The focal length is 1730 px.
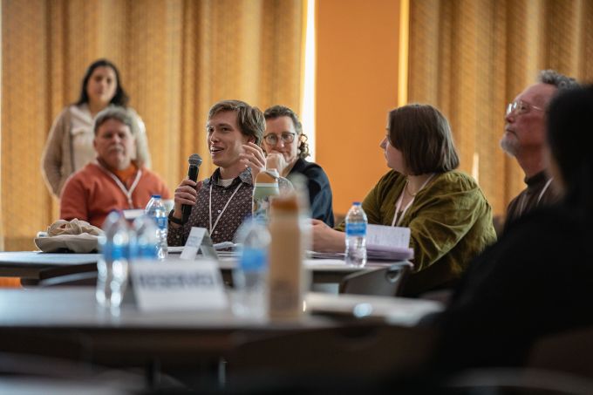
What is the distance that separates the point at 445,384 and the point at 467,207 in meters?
5.03

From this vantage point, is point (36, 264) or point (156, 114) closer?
point (36, 264)

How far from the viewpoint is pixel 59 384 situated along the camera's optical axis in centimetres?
224

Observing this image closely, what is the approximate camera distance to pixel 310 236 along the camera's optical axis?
6911mm

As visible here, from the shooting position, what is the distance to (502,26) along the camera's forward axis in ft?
44.0

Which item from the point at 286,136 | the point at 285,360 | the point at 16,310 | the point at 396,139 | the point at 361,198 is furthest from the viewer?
the point at 361,198

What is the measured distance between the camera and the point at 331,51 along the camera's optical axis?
12.9 m

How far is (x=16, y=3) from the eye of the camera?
13343 millimetres

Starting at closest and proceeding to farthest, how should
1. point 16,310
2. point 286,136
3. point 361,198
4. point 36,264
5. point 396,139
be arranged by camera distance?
point 16,310 < point 36,264 < point 396,139 < point 286,136 < point 361,198

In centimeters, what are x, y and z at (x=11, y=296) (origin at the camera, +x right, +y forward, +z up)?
(-66, 399, -23)

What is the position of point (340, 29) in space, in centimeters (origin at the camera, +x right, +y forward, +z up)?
(33, 1283, 125)

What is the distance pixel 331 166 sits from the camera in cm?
1292

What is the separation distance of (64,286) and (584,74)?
918cm

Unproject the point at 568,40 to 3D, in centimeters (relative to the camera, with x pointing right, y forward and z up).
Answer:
(209, 1331, 121)

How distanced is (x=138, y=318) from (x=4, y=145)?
33.5 ft

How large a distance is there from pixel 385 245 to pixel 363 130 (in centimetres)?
619

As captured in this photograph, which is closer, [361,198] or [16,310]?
[16,310]

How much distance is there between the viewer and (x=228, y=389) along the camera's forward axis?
2131mm

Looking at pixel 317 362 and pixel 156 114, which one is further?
pixel 156 114

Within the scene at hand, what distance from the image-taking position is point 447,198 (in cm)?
720

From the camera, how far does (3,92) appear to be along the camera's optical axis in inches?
525

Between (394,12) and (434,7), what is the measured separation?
62 centimetres

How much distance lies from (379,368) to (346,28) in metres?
10.0
